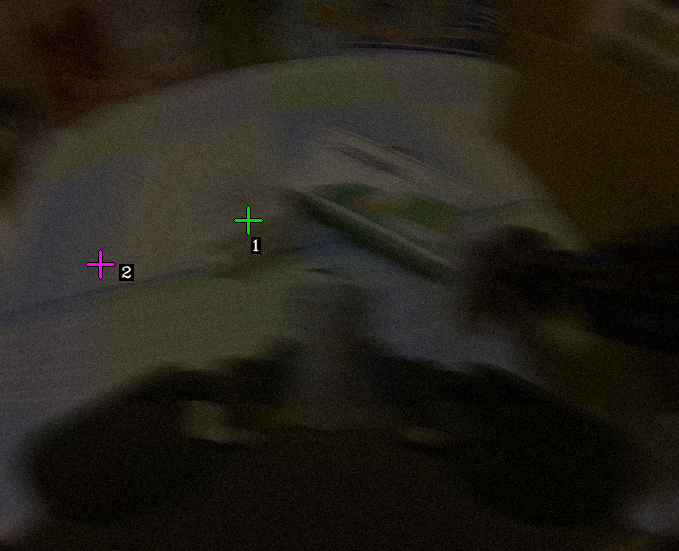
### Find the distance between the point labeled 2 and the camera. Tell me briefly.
Around 192 millimeters.

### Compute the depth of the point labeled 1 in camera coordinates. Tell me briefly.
179 millimeters.

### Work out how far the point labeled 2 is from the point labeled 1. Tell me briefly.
About 128 millimeters.

